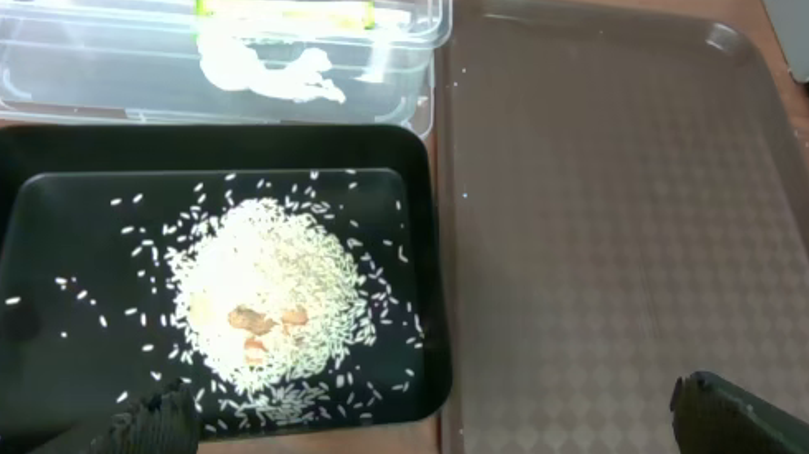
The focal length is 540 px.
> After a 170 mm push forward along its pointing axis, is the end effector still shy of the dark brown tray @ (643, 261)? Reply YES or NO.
YES.
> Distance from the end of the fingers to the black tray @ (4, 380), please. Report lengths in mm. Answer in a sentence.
It's 306 mm.
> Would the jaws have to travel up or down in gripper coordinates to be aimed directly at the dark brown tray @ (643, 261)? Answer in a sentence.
It's down.
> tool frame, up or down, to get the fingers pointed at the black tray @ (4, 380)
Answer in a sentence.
You'd move down.
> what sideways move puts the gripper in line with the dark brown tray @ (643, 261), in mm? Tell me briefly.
150 mm right, roughly.
